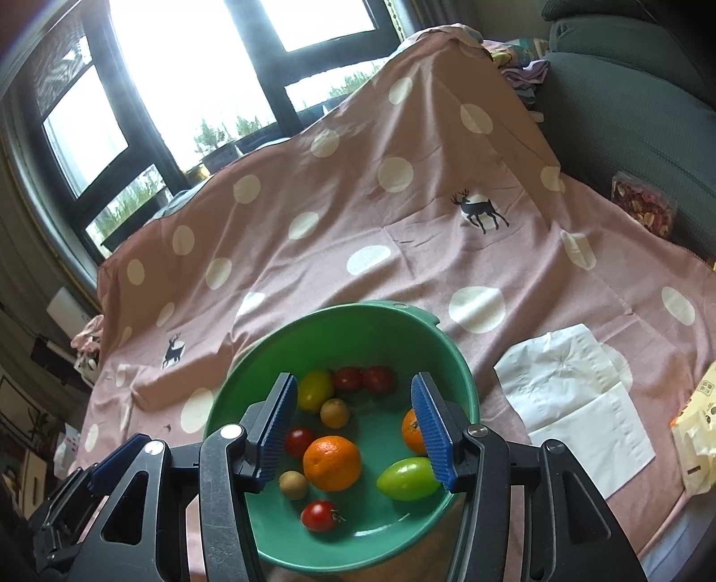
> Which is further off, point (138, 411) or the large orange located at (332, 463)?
Point (138, 411)
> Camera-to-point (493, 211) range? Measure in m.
Approximately 0.379 m
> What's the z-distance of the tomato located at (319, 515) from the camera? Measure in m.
Approximately 0.161 m
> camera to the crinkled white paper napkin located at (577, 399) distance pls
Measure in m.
Approximately 0.170 m
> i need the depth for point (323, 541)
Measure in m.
Approximately 0.156 m
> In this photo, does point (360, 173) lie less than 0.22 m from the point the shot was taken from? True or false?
False
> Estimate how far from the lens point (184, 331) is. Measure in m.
Approximately 0.463 m
